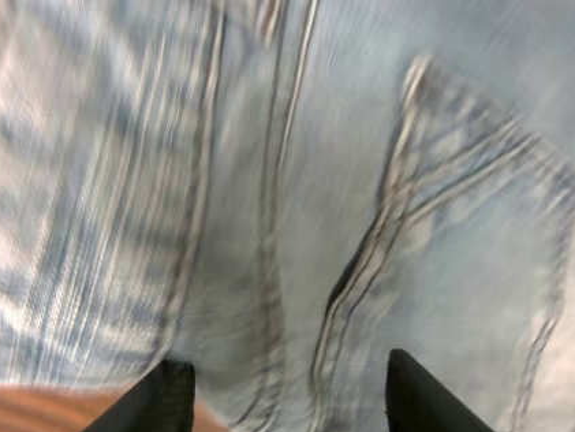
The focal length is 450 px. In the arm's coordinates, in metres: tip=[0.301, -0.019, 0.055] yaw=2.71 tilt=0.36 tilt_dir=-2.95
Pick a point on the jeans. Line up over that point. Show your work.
Jeans: pixel (310, 167)
Going straight down, the gripper lands at: (237, 265)
Offset right in the picture: about 0.026 m
Offset up in the picture: about 0.034 m
Picture right, in the arm's axes = (cos(yaw), sin(yaw)) = (cos(2.71), sin(2.71)) = (-0.908, 0.418)
Picture up, in the arm's axes = (-sin(yaw), cos(yaw)) = (-0.418, -0.908)
Move = offset right * picture right + offset up * picture up = 0.026 * (-0.908, 0.418) + 0.034 * (-0.418, -0.908) = (-0.038, -0.020) m
Goal = tip + move = (0.301, -0.019) + (-0.038, -0.020) = (0.263, -0.039) m
Distance to move = sqrt((-0.038)^2 + (-0.020)^2) = 0.043 m
Lined up before the move (within 0.02 m)? 0.043 >= 0.02, so no
